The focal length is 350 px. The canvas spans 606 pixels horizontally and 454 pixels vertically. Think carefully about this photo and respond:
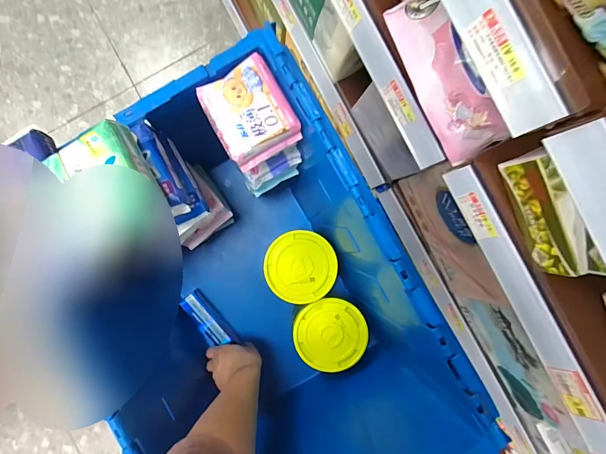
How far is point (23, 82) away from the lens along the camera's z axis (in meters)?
1.195

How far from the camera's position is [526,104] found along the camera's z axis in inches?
12.73

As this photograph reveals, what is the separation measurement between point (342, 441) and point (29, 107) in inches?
58.47

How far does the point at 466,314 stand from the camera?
0.749m

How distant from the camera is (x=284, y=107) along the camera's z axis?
431 mm

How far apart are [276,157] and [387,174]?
31.7cm

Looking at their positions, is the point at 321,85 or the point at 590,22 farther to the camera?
the point at 321,85

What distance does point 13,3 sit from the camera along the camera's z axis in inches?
46.72

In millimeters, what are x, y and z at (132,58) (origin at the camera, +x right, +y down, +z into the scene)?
(-626, -615, 1207)

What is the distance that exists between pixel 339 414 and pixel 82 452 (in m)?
1.251

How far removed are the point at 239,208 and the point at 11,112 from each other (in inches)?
44.19

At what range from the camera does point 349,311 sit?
0.684 m

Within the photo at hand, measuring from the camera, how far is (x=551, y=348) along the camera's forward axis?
48.3 cm

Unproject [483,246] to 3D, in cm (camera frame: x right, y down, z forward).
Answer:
(23.3, 2.6, 48.9)

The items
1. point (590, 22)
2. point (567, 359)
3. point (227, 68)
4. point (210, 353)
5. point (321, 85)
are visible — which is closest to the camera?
point (590, 22)

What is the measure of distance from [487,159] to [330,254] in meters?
0.296

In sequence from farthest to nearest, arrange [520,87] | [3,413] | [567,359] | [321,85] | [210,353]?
[3,413] → [321,85] → [210,353] → [567,359] → [520,87]

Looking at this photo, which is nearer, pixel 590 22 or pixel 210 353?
pixel 590 22

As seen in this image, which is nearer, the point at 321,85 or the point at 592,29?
the point at 592,29

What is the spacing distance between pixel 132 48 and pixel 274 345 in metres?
1.167

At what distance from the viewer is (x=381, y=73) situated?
20.32 inches

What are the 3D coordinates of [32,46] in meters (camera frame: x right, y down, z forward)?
(-1.003, -0.674, 1.186)

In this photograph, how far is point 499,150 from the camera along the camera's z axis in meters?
0.443
